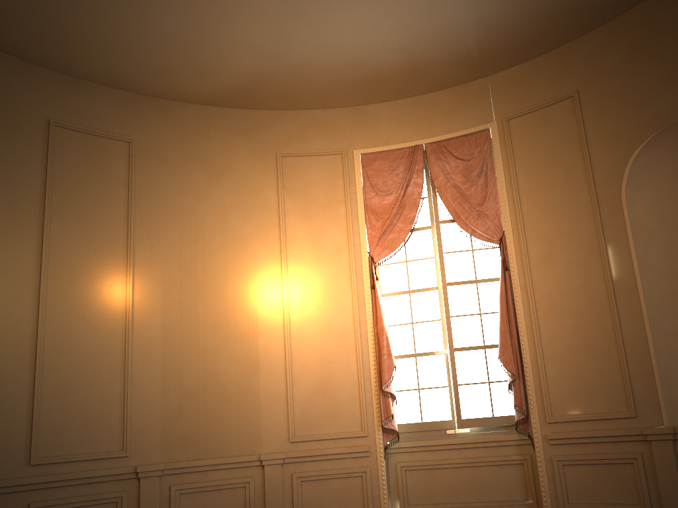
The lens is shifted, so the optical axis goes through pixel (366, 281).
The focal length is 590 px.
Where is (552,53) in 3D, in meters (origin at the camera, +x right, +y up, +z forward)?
(1.70, 2.08, 5.36)

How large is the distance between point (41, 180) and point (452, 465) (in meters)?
4.27

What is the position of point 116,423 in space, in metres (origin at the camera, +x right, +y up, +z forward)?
(-2.02, -1.16, 4.75)

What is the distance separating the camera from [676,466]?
423 cm

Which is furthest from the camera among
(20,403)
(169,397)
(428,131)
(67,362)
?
(428,131)

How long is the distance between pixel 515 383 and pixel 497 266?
45.4 inches

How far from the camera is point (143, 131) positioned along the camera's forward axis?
5472mm

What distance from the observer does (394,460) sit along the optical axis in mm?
5455

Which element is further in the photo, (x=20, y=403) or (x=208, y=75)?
(x=208, y=75)

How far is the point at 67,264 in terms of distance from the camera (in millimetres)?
4811

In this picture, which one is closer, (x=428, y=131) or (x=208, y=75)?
(x=208, y=75)

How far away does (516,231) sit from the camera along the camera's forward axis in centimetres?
530

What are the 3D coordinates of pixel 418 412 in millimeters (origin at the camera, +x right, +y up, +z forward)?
(492, -1229, 5488)

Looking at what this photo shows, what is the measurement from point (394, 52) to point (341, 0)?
2.73ft

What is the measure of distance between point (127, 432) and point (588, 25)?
517 cm

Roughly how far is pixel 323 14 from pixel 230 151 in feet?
5.63

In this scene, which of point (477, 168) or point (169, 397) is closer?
point (169, 397)

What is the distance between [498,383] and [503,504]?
3.40ft

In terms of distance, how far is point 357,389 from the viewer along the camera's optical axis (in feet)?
17.6

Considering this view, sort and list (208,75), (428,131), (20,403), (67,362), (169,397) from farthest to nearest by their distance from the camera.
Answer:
(428,131) > (208,75) > (169,397) > (67,362) > (20,403)

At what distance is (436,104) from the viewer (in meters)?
5.86

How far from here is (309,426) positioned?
528cm

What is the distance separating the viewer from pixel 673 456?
167 inches
